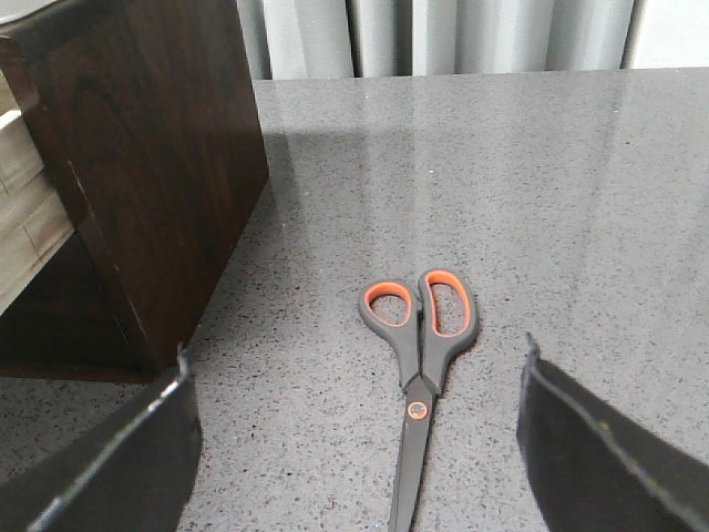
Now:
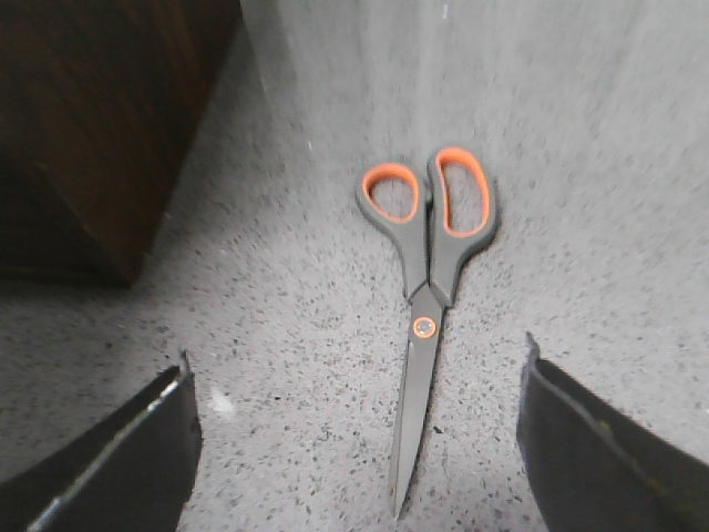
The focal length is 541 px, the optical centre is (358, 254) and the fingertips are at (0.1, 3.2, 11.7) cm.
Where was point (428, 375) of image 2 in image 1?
[421, 450]
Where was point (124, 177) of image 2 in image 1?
[173, 288]
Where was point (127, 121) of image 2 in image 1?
[180, 245]
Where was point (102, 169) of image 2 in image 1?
[158, 277]
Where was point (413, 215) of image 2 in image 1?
[407, 321]
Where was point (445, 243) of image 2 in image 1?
[434, 342]
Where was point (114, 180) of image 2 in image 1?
[166, 288]
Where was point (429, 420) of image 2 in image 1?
[423, 491]
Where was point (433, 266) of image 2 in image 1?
[424, 361]
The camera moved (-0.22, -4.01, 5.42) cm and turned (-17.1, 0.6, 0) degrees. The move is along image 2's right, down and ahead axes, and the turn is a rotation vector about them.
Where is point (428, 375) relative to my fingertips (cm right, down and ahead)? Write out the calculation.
In image 1: (421, 450)
Lens distortion: small
With the camera's turn undone = (421, 450) rotated by (17.1, -0.6, 0) degrees = (412, 280)
Disparity in y = 280 - 375 = -95 px
Pixels from centre = 280 - 254 = 26 px
Depth = (focal length · move down - pixels from centre · move ahead) / disparity = (541 · (-4.01) - 26 · 5.42) / (-95) = (-2169.41 - 140.92) / (-95) = -2310.33 / (-95) = 24.3 cm
Right of the camera = (x - centre x) · depth / focal length = (428 - 358) · 24.3 / 541 = 3.1 cm
Down from the camera = (y - centre y) · depth / focal length = (375 - 254) · 24.3 / 541 = 5.4 cm
Offset = (right, down, depth) - fingertips = (3.1, 5.4, 24.3) - (0.1, 3.2, 11.7) = (3.0, 2.2, 12.6) cm
Between the fingers? no
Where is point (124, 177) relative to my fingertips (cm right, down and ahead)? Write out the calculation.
In image 1: (173, 288)
Lens distortion: small
With the camera's turn undone = (173, 288) rotated by (17.1, -0.6, 0) degrees = (162, 124)
Disparity in y = 124 - 177 = -53 px
Pixels from centre = 124 - 254 = -130 px
Depth = (focal length · move down - pixels from centre · move ahead) / disparity = (541 · (-4.01) - (-130) · 5.42) / (-53) = (-2169.41 - (-704.6)) / (-53) = -1464.81 / (-53) = 27.6 cm
Right of the camera = (x - centre x) · depth / focal length = (124 - 358) · 27.6 / 541 = -11.9 cm
Down from the camera = (y - centre y) · depth / focal length = (177 - 254) · 27.6 / 541 = -3.9 cm
Offset = (right, down, depth) - fingertips = (-11.9, -3.9, 27.6) - (0.1, 3.2, 11.7) = (-12.0, -7.1, 15.9) cm
Between the fingers? no
